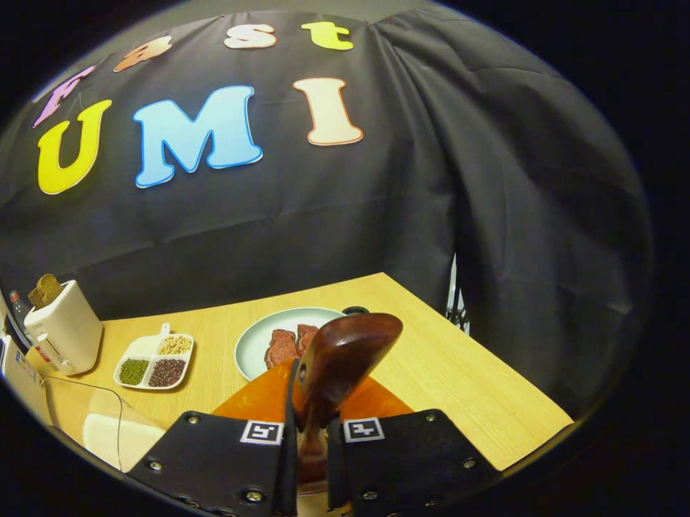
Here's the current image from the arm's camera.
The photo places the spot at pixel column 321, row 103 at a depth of 51.2 cm.
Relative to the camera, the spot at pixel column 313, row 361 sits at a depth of 7.0 cm.
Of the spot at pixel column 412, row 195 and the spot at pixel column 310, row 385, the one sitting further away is the spot at pixel column 412, row 195.
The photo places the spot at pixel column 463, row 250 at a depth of 67.6 cm.
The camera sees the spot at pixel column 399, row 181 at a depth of 62.7 cm.
